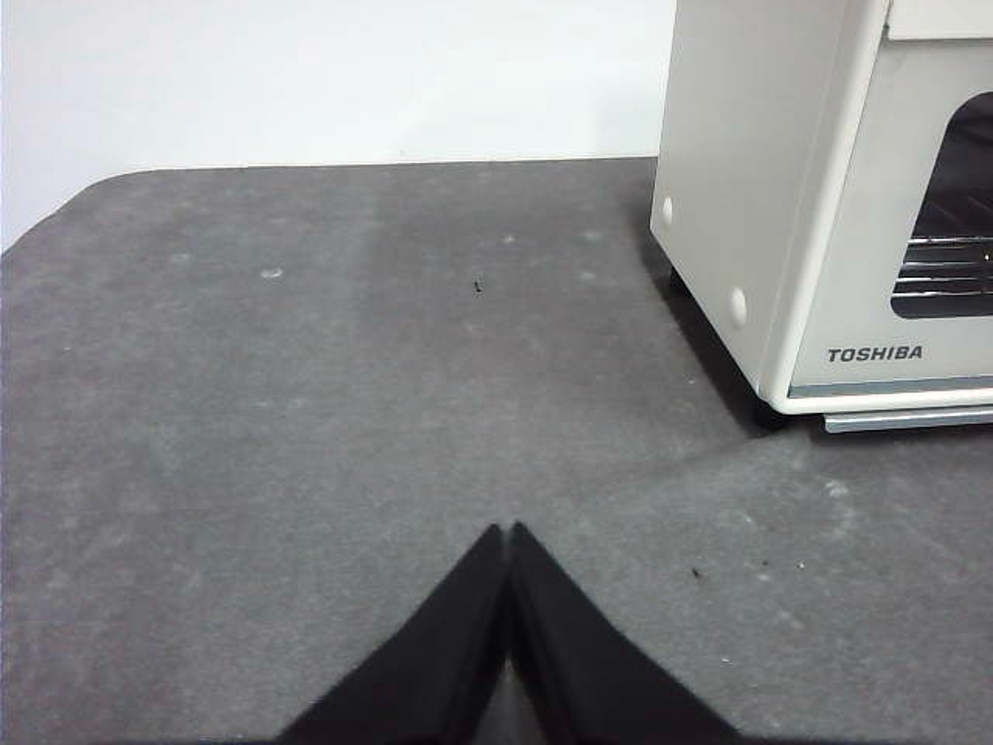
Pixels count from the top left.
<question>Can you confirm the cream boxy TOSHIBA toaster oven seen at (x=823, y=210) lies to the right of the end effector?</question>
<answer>Yes</answer>
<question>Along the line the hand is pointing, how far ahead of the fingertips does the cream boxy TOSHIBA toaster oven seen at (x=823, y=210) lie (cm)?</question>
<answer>About 15.8 cm</answer>
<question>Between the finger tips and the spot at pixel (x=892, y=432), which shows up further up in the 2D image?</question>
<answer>The spot at pixel (x=892, y=432)</answer>
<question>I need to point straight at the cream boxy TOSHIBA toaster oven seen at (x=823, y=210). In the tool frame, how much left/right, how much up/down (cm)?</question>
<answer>Right 11.4 cm; up 3.6 cm</answer>
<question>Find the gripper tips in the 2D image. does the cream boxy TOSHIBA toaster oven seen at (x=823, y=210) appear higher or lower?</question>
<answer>Higher</answer>
